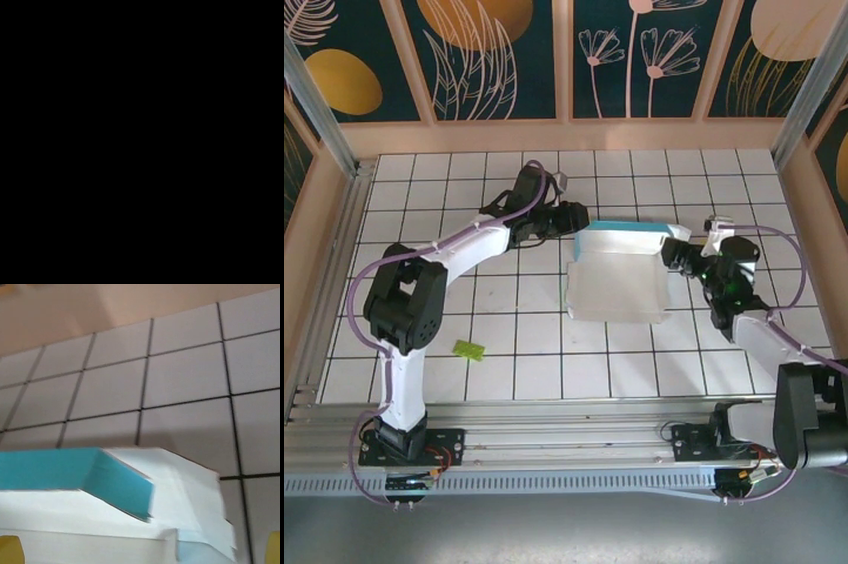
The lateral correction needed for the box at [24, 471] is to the left.
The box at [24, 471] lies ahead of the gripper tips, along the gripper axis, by six centimetres.
